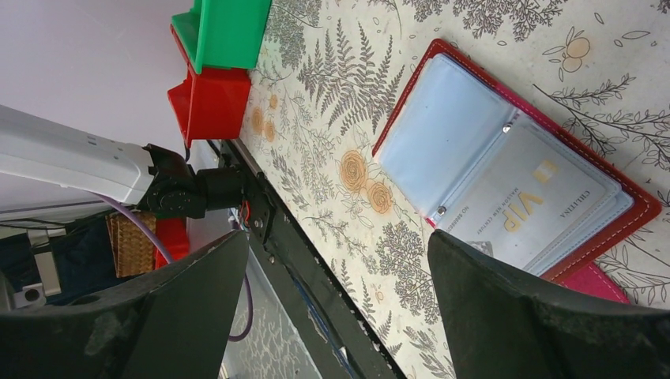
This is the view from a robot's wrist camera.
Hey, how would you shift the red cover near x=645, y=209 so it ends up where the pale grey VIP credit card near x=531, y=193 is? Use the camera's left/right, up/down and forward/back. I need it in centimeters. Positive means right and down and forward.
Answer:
[-3.4, -0.7, +3.2]
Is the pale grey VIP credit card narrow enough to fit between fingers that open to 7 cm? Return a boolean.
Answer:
True
